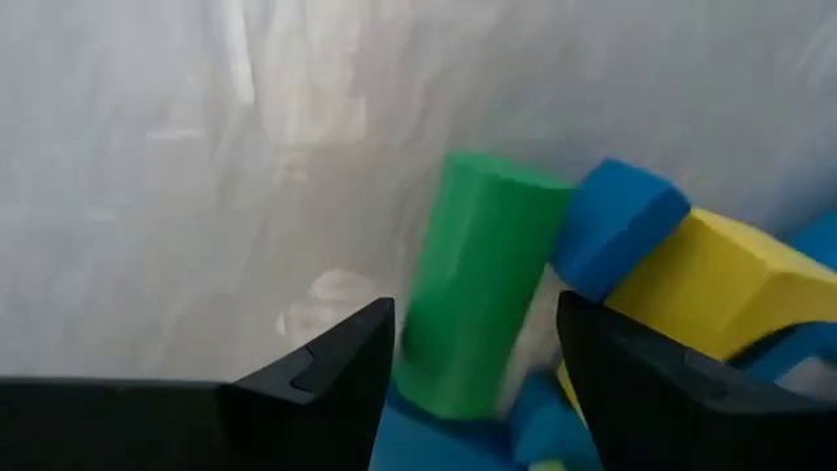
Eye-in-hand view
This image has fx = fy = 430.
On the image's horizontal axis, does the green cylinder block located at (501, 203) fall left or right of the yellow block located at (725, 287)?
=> left
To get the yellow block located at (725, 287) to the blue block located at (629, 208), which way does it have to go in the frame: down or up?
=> up
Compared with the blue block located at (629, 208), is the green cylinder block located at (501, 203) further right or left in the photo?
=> left
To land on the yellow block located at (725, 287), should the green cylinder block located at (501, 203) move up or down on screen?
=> down
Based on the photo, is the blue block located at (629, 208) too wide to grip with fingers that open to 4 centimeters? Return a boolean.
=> False
